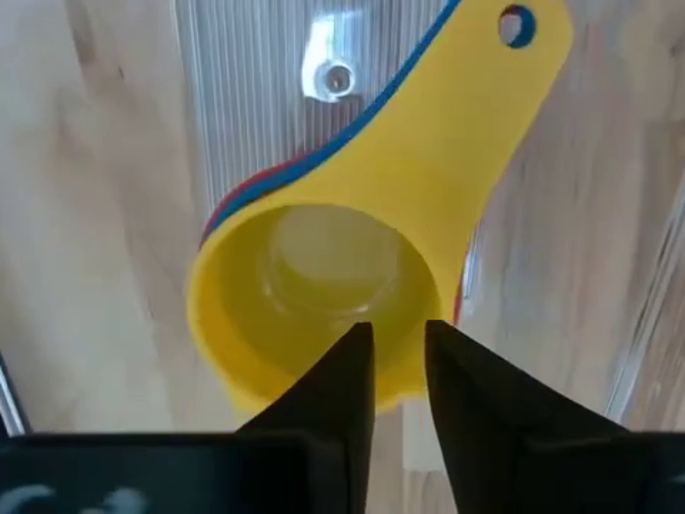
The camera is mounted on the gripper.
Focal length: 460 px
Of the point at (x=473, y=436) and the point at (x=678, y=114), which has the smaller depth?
That's the point at (x=473, y=436).
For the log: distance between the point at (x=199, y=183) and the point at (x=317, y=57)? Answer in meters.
I'd say 0.074 m.
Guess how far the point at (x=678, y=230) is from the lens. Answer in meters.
It's roughly 0.181 m from the lens.
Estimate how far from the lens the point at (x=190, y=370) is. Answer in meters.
The point at (x=190, y=370) sits about 0.248 m away.
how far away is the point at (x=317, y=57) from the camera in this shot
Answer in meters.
Roughly 0.177 m from the viewpoint.
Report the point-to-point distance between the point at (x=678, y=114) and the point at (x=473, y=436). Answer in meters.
It comes to 0.160 m.
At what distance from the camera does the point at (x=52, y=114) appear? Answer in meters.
The depth is 0.204 m.
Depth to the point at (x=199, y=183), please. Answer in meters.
Close to 0.205 m.
